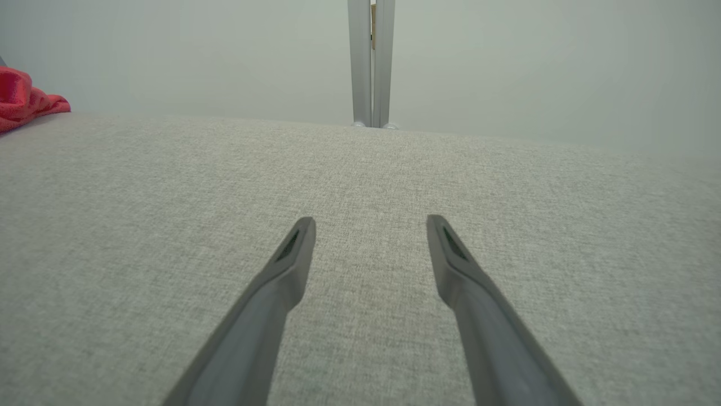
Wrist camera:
The point at <270, 43> sits 52.7 cm from the camera.
The 3D distance between the point at <607, 117> and the point at <290, 197> comes to 58.4 cm.
From where the picture was taken, the point at <533, 241> is about 14.7 cm away.
